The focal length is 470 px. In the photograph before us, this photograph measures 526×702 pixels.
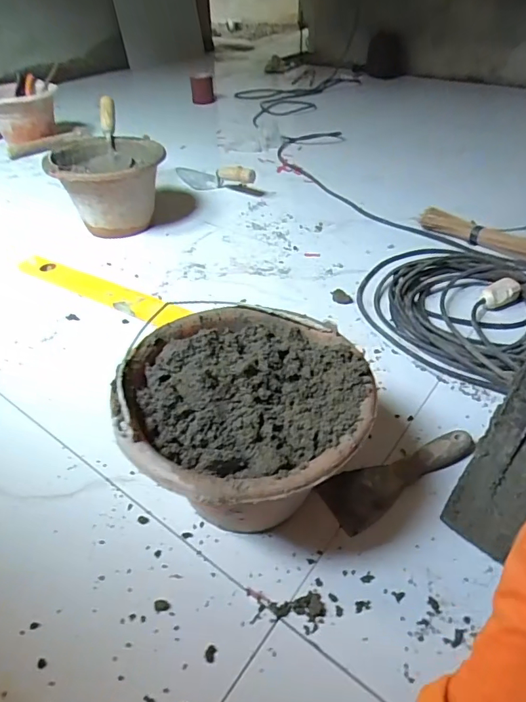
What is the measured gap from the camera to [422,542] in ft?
1.646

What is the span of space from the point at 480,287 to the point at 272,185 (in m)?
0.700

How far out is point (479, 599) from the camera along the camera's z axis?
0.456 m

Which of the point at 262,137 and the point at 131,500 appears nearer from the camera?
the point at 131,500

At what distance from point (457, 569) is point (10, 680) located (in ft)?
1.430

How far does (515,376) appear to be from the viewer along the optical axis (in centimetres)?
65.9

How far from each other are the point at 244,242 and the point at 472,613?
820mm

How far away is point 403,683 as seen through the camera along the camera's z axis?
1.324 ft

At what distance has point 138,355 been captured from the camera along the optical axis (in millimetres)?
498

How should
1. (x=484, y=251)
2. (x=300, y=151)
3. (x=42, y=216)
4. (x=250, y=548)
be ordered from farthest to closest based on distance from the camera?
(x=300, y=151) > (x=42, y=216) > (x=484, y=251) > (x=250, y=548)

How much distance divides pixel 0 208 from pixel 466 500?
1333 mm

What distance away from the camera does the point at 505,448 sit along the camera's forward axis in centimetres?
57.2

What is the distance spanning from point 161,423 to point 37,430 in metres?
0.298

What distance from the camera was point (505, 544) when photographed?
491mm

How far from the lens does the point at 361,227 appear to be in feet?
3.595

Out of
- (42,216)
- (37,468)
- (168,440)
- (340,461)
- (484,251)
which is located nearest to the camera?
(340,461)

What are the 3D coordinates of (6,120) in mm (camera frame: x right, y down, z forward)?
(-909, -818, 1653)

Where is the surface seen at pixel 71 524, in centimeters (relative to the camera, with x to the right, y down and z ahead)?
(-21.8, 19.7, 53.0)

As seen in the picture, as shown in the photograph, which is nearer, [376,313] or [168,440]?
[168,440]

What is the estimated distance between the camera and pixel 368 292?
863 mm

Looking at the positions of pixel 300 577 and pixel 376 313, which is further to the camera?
pixel 376 313

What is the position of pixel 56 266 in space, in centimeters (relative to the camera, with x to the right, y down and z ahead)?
(-43.1, -17.6, 97.0)

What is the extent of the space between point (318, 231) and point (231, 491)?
829 millimetres
